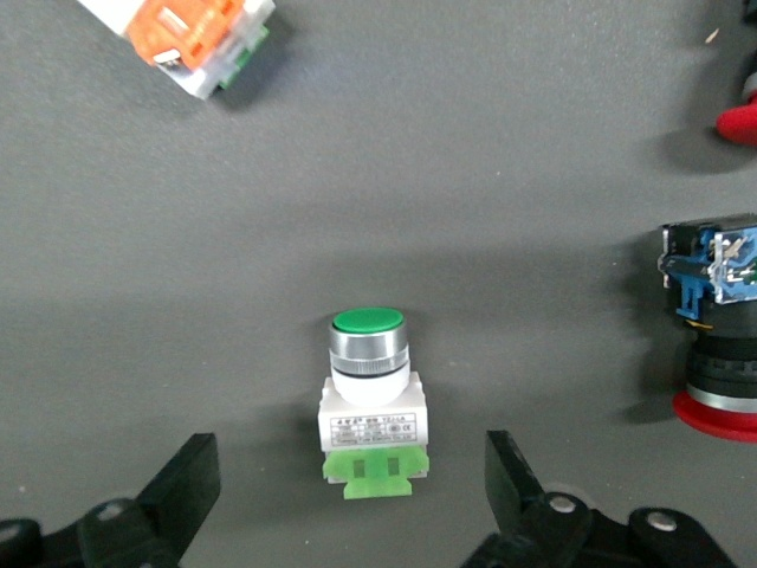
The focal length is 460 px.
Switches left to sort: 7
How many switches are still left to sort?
7 switches
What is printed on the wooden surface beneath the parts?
The surface isn't wooden; it is plain grey with no printing visible on it.
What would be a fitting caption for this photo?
Push-button switches lie scattered on a grey surface in front of a black gripper.
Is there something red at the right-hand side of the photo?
Yes, there are red parts at the right-hand side.
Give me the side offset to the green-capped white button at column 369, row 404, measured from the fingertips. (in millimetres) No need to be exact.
right: 6 mm
